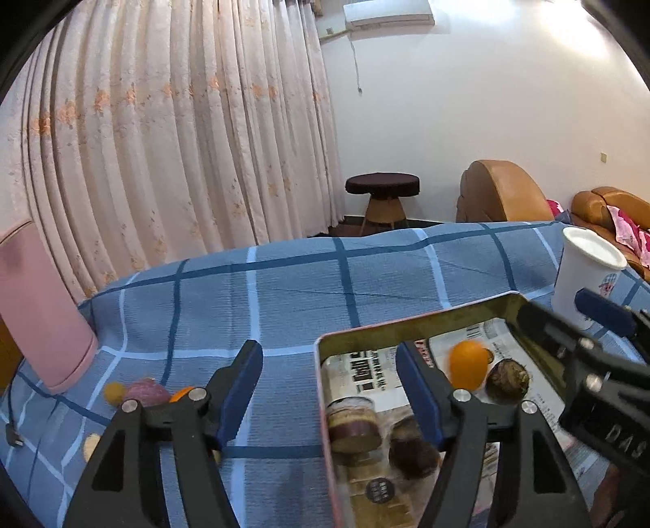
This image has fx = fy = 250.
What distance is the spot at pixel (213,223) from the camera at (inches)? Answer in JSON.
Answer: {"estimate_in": 47}
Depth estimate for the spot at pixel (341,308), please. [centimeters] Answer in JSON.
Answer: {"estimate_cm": 26}
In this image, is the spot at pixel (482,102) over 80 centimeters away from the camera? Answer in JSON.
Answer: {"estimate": true}
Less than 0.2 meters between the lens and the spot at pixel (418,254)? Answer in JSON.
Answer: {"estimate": false}
